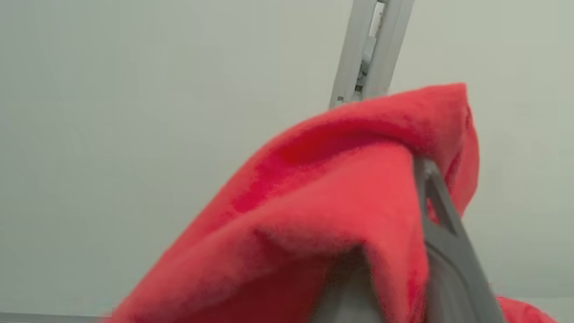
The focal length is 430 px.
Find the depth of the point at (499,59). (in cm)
63.1

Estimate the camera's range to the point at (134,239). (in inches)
28.5

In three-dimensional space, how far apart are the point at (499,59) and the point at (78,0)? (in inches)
23.4

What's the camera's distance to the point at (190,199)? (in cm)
70.0

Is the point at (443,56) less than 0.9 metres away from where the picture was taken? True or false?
True

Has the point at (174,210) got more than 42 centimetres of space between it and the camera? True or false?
True

